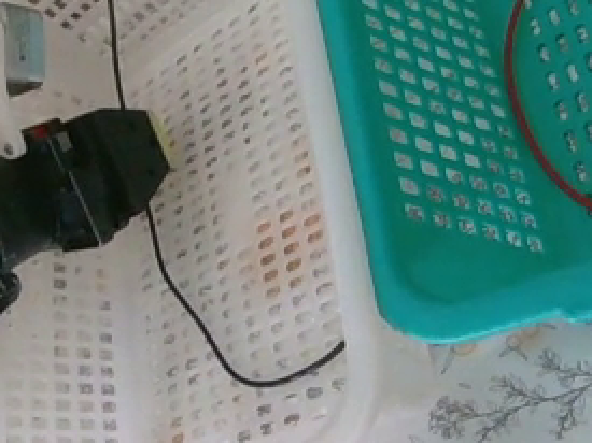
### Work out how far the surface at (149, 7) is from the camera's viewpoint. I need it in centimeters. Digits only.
53.3

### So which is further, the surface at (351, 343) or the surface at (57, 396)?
surface at (57, 396)

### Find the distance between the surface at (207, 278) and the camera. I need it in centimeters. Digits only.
47.4

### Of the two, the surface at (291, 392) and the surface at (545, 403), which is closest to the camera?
surface at (545, 403)

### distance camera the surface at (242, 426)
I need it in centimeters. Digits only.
43.0

